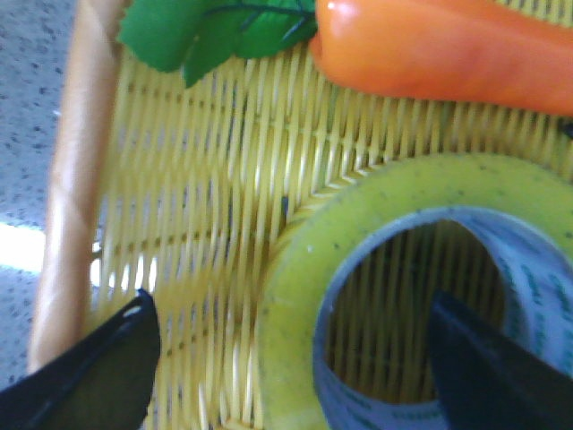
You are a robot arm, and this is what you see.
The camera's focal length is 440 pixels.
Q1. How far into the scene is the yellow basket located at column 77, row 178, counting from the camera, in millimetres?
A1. 113 millimetres

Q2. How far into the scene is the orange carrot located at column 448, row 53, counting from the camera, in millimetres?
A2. 139 millimetres

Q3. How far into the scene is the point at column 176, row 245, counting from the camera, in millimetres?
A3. 146 millimetres

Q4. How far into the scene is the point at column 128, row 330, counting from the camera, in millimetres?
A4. 96 millimetres

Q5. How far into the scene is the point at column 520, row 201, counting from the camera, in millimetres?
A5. 124 millimetres

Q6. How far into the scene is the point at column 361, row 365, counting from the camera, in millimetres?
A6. 174 millimetres

